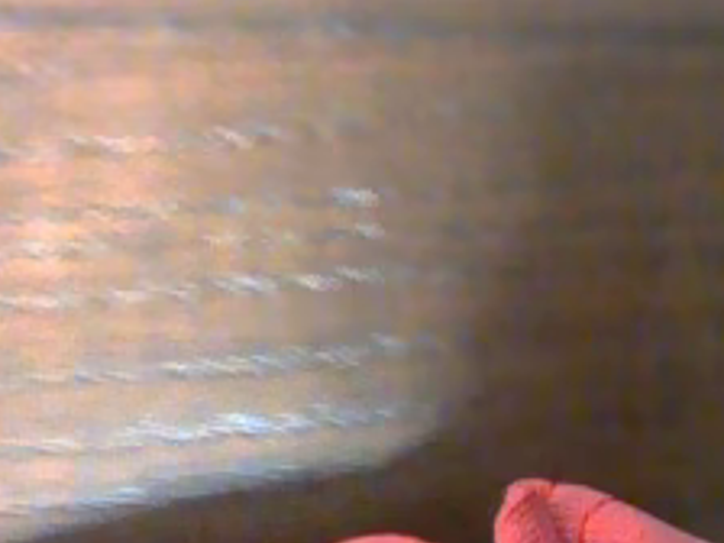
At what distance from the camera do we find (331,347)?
0.401 feet

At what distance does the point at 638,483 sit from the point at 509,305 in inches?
0.98

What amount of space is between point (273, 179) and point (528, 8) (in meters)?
0.035

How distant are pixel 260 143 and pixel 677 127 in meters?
0.047

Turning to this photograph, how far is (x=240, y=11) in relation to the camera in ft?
0.412

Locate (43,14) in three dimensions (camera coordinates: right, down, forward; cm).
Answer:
(-3.5, -2.9, 13.1)

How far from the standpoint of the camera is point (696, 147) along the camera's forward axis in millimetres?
114

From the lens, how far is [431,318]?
0.120m

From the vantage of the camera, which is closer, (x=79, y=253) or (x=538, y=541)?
(x=538, y=541)

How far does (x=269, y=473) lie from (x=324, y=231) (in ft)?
0.093

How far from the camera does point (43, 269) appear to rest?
130 mm

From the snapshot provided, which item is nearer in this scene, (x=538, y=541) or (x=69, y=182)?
(x=538, y=541)

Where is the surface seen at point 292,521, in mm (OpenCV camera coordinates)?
(-7, 29, 123)

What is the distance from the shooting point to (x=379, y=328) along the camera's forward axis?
0.398ft

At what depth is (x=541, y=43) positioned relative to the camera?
0.387ft

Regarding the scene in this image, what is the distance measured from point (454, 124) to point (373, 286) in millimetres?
20

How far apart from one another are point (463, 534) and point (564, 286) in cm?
3.0

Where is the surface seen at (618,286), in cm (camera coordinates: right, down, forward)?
(2.9, 0.2, 11.5)

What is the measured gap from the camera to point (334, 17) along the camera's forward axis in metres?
0.123

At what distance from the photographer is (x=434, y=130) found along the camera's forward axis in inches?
4.74
